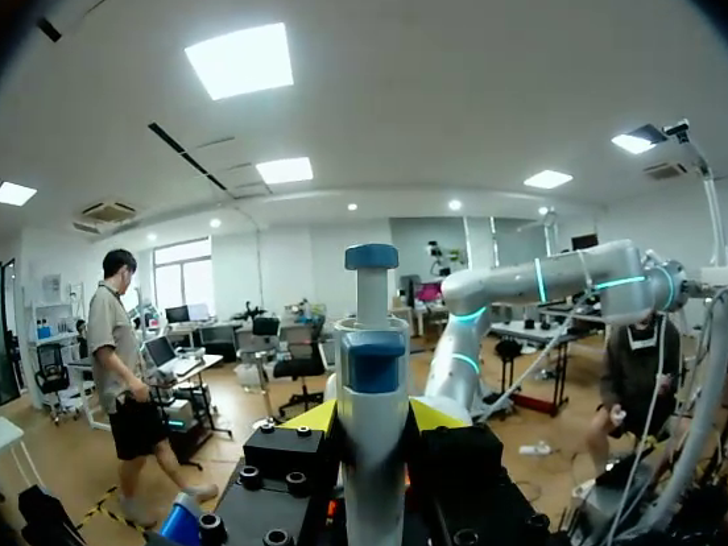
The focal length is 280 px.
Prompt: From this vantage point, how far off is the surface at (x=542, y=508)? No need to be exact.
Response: Roughly 0.9 m

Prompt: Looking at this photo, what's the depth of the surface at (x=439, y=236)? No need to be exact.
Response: Roughly 5.7 m

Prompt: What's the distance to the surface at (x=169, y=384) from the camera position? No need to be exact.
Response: Roughly 1.4 m

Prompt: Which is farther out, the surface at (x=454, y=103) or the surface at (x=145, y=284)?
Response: The surface at (x=145, y=284)

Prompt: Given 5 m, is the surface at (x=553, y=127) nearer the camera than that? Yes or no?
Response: Yes

